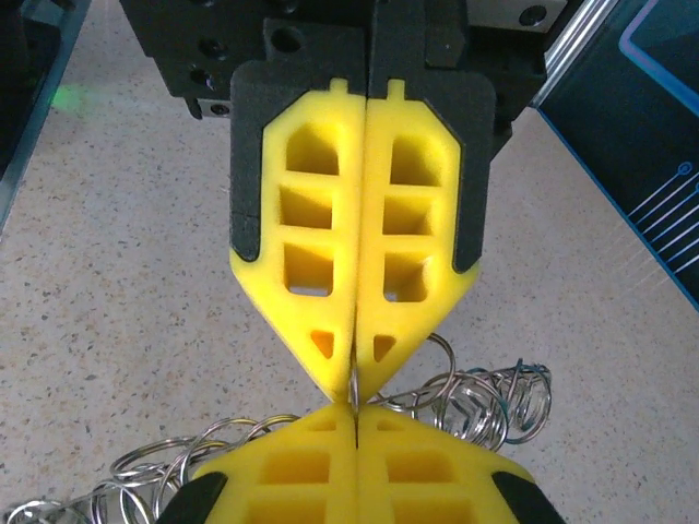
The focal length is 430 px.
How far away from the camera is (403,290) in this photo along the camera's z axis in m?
0.098

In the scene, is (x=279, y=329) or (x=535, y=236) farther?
(x=535, y=236)

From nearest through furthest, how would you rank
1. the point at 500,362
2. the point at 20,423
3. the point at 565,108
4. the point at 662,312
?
the point at 20,423
the point at 500,362
the point at 662,312
the point at 565,108

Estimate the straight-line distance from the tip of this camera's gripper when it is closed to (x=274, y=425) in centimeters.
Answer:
17.7

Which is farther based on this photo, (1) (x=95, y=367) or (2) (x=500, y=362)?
(2) (x=500, y=362)

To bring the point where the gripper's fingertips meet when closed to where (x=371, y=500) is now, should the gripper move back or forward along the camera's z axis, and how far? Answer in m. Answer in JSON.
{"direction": "back", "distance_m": 0.037}

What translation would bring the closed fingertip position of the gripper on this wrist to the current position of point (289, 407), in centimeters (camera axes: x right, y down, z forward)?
(-3.9, 5.3, 17.1)

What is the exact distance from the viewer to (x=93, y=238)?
0.951 ft

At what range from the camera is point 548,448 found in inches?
12.36

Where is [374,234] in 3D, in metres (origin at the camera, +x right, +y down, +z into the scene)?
(0.005, -0.006, 0.085)

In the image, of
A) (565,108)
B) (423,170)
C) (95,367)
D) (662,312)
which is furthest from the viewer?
(565,108)

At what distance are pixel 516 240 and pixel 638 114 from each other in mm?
372

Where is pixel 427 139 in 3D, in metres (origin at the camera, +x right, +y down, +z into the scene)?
(0.015, -0.025, 0.085)

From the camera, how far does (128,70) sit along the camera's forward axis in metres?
0.422

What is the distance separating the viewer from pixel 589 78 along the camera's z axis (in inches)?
28.80

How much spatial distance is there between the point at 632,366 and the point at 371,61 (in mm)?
443

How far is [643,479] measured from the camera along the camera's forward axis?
326 millimetres

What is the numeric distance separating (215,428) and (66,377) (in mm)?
86

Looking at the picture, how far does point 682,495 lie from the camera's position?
330mm

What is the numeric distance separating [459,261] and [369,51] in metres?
0.047

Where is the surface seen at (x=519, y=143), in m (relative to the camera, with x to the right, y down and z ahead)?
(0.258, -0.189, 0.654)

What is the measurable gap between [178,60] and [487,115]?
0.072m

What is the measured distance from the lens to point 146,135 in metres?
0.371

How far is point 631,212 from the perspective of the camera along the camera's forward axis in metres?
0.647

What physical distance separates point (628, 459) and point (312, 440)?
1.202ft

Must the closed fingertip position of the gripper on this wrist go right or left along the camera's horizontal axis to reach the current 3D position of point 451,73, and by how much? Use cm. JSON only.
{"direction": "right", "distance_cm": 1.9}

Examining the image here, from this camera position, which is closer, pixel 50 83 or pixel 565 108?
pixel 50 83
